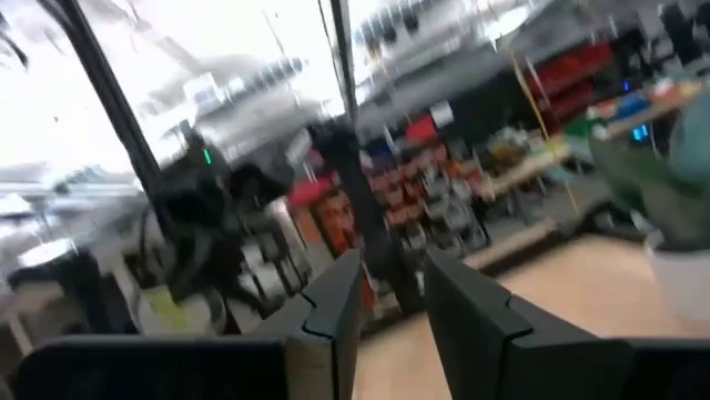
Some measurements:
Prompt: depth check: point [415, 158] vs point [203, 112], which is farther
A. point [203, 112]
B. point [415, 158]
Response: A.

Prompt: How far from the camera would you say point [412, 166] is?
A. 1.31m
B. 0.76m
C. 2.27m
D. 0.44m
Response: C.

Prompt: What's the depth to point [342, 319]?
A. 0.10m
B. 0.06m
Response: B.

Prompt: Find the difference in distance from the camera, point [467, 25] versus point [520, 288].
A. 1.65m
B. 3.48m
Response: B.

Prompt: What is the depth value of point [433, 156]?
A. 9.81m
B. 20.57m
C. 4.68m
D. 2.23m
Response: D.

Prompt: Tell me how far it is between point [203, 112] and point [467, 25].
A. 3.11m
B. 0.78m
C. 1.56m
D. 6.21m
Response: A.

